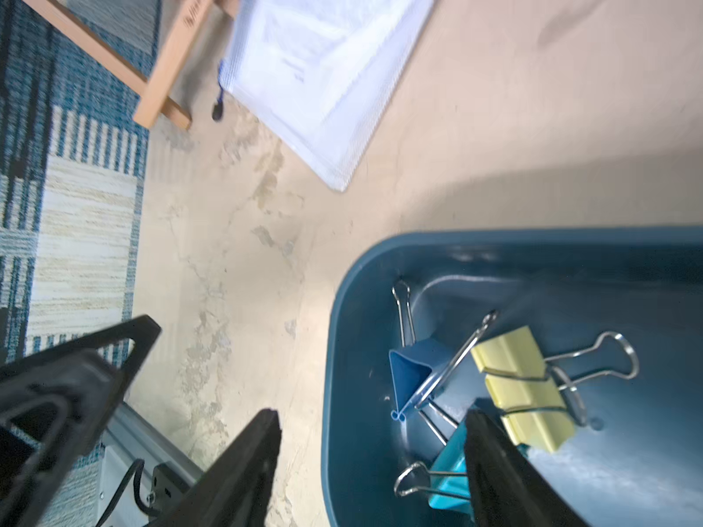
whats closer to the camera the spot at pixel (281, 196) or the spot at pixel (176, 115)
The spot at pixel (281, 196).
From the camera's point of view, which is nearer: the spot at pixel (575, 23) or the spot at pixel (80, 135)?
The spot at pixel (575, 23).
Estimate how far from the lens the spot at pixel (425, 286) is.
~7.6 inches.
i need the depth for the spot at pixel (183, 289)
~16.3 inches.
